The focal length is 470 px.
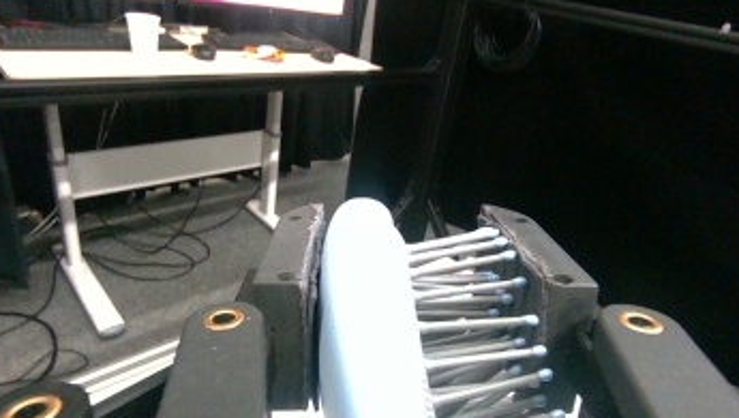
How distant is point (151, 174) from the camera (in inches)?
61.60

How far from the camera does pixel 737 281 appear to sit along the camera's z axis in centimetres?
113.3

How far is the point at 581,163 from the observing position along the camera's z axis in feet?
4.375

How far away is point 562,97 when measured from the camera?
1.334 m

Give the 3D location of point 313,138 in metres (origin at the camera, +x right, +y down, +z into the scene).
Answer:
(-0.286, -0.362, 2.390)

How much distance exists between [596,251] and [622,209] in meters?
0.148

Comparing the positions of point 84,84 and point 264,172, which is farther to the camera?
point 264,172

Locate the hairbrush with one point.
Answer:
(369,344)

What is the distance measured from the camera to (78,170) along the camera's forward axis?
1.391 meters

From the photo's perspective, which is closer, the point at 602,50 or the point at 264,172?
the point at 602,50

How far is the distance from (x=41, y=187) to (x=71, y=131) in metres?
0.303

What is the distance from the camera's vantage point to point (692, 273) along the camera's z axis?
119.4 cm

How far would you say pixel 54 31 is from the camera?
1.102 metres

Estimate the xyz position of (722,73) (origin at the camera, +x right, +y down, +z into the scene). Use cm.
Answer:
(80.4, -30.7, 106.6)

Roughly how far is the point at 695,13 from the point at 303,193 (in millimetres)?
1604

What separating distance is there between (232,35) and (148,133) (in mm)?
442

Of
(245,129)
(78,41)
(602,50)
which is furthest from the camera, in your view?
(245,129)

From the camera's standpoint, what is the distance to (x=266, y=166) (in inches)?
71.13
